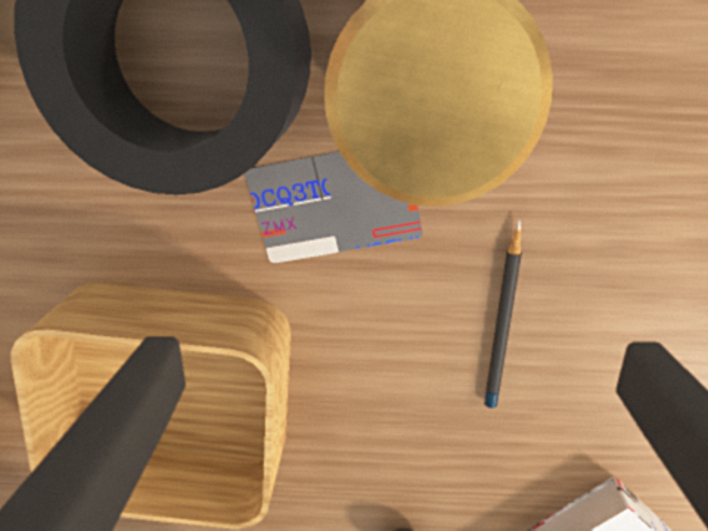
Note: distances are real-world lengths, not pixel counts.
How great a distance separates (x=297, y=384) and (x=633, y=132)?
233mm

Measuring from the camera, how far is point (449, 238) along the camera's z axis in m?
0.308

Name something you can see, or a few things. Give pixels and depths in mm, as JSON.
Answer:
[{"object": "card", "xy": [325, 210], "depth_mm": 304}, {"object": "bin", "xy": [210, 412], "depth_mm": 360}, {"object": "can", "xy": [437, 96], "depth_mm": 162}, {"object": "pen", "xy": [503, 319], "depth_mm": 317}]

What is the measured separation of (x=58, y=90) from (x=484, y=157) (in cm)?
18.3

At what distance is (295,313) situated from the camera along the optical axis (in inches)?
13.05

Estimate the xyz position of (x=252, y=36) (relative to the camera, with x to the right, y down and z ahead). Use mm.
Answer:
(-40, -91, 228)

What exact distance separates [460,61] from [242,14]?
4.25 inches

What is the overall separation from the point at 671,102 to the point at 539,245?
0.305 ft

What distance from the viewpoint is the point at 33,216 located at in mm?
316

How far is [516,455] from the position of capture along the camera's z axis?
36.4 cm

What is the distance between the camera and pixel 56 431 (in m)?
0.335

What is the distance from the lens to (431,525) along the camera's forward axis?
0.392 m

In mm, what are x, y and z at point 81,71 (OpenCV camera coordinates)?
(-117, -84, 248)

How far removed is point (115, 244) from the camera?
32.0 cm

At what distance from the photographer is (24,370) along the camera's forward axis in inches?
11.64
